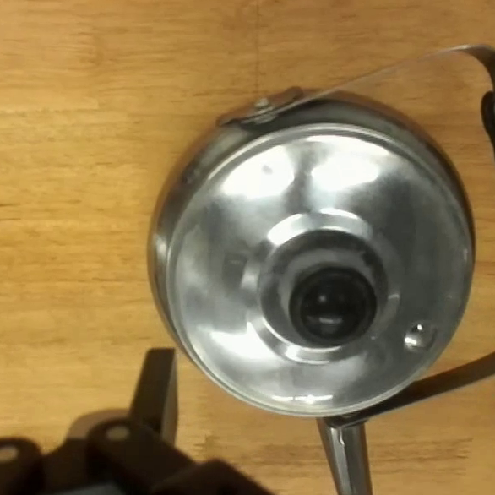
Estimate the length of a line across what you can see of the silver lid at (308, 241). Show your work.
Physical size: about 9.5 cm
Edges: (275, 121), (355, 410)
Size in pixels = sqrt((355 - 275)^2 + (410 - 121)^2) = 300 px
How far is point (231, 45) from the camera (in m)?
0.242
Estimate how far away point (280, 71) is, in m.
0.246
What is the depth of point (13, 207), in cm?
26.7
